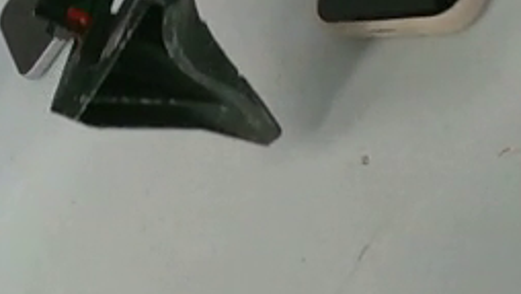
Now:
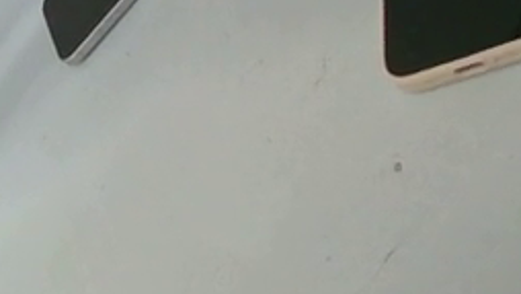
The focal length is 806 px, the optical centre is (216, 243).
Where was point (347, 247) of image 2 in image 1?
[320, 247]
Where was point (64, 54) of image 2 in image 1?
[23, 69]
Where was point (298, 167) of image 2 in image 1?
[264, 168]
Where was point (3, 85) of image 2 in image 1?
out of view
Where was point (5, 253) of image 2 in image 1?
out of view
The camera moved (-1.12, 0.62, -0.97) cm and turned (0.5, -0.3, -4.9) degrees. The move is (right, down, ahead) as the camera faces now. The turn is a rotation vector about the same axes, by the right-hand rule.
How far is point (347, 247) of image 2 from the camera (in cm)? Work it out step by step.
In image 1: (320, 247)
Lens distortion: small
Corrected for the turn = (320, 247) rotated by (-0.5, 0.3, 4.9) degrees = (323, 263)
Parallax in x = 323 - 347 = -24 px
Pixels from centre = 323 - 216 = 107 px
Depth = (focal length * move right - pixels from centre * move ahead) / parallax = (806 * (-1.12) - 107 * (-0.97)) / (-24) = (-902.72 - (-103.79)) / (-24) = -798.93 / (-24) = 33.3 cm
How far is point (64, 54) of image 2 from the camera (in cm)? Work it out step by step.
In image 1: (23, 69)
Lens distortion: small
Corrected for the turn = (23, 69) rotated by (-0.5, 0.3, 4.9) degrees = (43, 61)
Parallax in x = 43 - 64 = -21 px
Pixels from centre = 43 - 216 = -173 px
Depth = (focal length * move right - pixels from centre * move ahead) / parallax = (806 * (-1.12) - (-173) * (-0.97)) / (-21) = (-902.72 - 167.81) / (-21) = -1070.53 / (-21) = 51.0 cm
